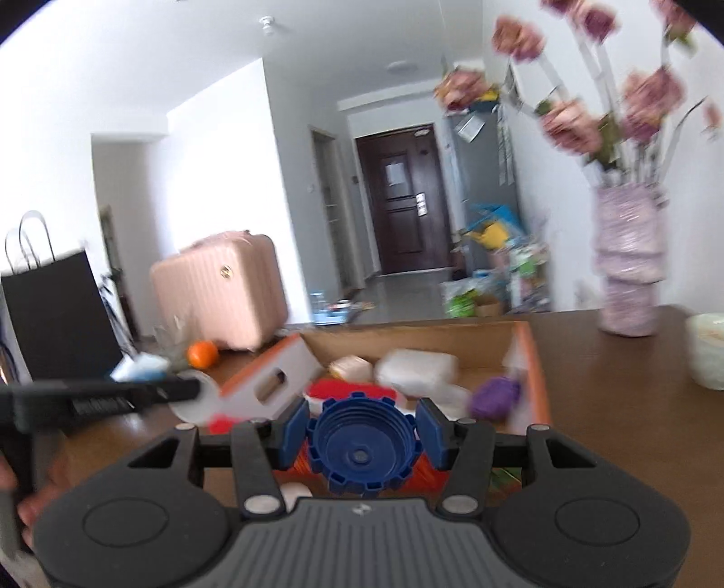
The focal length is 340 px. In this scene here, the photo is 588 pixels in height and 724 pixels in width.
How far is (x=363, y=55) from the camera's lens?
267.2 cm

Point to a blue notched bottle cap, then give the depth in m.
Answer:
(363, 448), 0.129 m

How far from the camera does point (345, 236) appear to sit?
4.263m

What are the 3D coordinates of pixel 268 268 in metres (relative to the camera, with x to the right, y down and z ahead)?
(-0.205, -0.125, 0.699)

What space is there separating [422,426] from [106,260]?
10.786 ft

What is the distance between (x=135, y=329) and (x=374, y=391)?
479.6cm

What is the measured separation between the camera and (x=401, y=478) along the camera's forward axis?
4.69 inches

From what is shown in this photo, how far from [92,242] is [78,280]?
8.289 ft

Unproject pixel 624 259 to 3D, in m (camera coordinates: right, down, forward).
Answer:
(0.399, -0.104, 0.394)

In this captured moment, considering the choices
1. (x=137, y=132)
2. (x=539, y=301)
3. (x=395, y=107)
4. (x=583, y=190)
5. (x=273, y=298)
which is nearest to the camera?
(x=273, y=298)

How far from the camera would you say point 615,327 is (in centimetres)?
44.5

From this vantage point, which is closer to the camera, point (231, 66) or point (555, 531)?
point (555, 531)

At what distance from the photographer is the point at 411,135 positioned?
425.8cm

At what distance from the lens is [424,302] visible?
11.586ft

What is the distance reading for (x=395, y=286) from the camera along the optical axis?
4.381 m

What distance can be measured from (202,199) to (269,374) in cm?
329.6

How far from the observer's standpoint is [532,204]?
2142 mm

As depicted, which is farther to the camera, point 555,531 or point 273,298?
point 273,298
